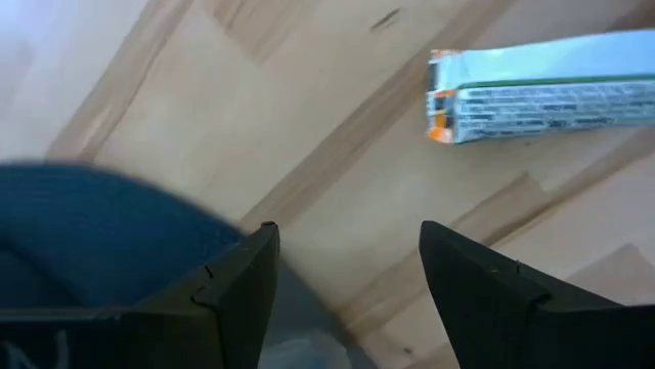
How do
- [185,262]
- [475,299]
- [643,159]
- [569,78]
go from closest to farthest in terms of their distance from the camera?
[475,299], [569,78], [643,159], [185,262]

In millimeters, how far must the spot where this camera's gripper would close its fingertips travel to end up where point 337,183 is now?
60

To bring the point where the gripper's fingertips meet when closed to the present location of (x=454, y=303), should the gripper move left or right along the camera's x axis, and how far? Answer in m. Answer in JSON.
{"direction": "right", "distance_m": 0.023}

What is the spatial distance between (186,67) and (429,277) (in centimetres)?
14.0

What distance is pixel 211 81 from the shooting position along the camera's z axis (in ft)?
0.52

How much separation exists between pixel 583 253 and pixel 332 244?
0.12 m

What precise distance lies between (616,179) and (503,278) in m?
0.12

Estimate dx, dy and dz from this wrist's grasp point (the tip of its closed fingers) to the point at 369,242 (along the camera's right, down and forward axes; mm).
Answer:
(13, 13, 65)

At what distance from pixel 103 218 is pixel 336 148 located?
145 millimetres

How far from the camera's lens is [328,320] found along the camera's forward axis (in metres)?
0.20

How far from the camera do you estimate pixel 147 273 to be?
0.667 feet

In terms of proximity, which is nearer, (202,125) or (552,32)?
(552,32)

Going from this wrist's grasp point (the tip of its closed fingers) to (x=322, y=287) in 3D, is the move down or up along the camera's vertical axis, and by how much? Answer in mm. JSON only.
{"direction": "down", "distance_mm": 41}

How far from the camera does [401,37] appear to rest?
0.452 feet

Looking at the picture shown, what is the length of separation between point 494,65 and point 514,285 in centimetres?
8.6

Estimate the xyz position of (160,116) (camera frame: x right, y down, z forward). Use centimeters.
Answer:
(-8.4, -3.3, 16.8)

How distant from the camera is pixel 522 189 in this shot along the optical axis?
0.15m

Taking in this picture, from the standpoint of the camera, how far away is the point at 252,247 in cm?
8.3

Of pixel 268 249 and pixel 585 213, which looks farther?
pixel 585 213

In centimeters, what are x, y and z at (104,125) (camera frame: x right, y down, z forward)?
(-11.7, -3.0, 17.5)

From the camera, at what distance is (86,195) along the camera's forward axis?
19.1 cm

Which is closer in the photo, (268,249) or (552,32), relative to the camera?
(268,249)

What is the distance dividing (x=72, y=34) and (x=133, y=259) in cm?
12.6

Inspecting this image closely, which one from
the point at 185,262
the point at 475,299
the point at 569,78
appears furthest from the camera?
the point at 185,262

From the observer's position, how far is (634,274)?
15.7cm

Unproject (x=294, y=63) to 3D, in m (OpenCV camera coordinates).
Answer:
(-0.014, -0.053, 0.149)

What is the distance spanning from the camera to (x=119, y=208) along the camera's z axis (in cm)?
19.0
